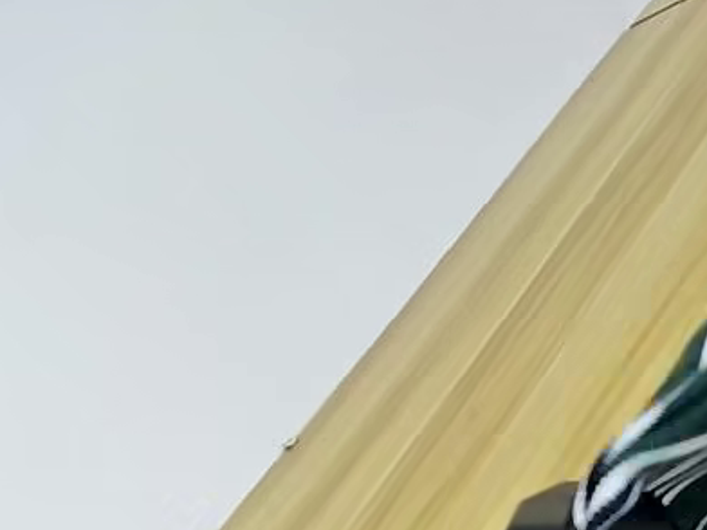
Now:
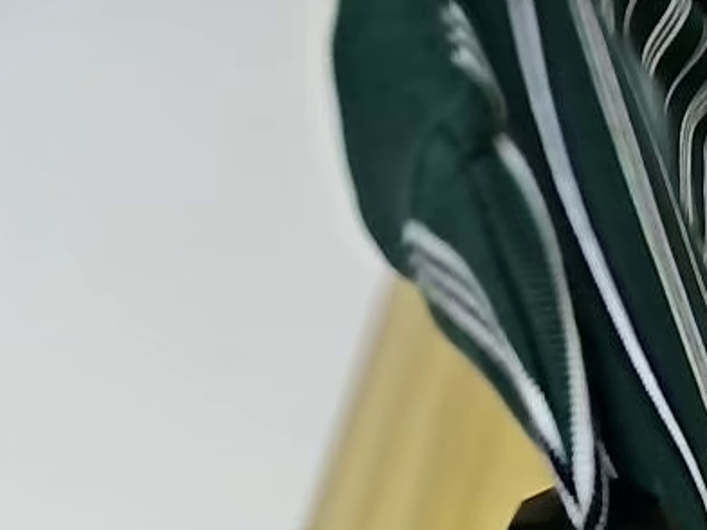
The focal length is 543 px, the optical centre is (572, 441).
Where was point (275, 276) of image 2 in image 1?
[340, 209]
